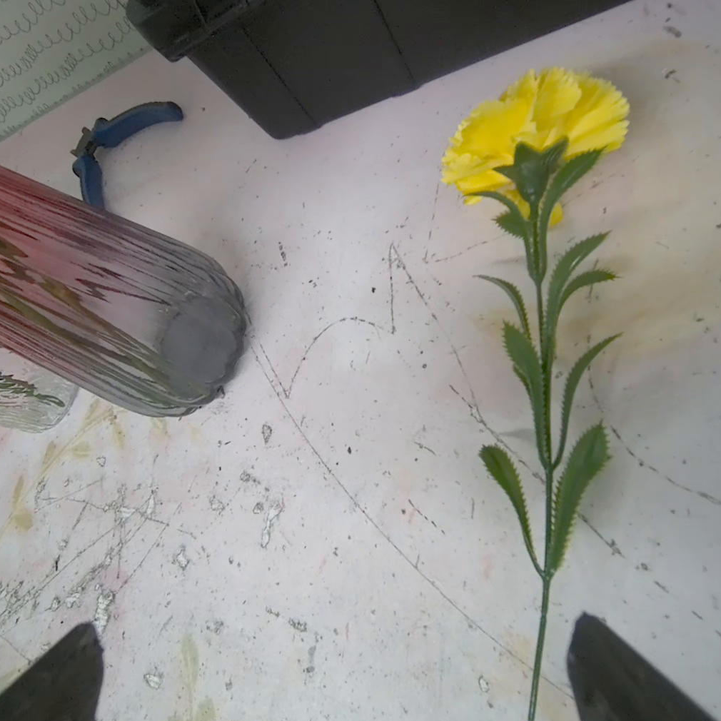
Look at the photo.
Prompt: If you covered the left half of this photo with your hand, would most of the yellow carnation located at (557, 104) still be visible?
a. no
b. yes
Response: b

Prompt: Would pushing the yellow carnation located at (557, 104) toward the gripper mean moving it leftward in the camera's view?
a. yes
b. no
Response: a

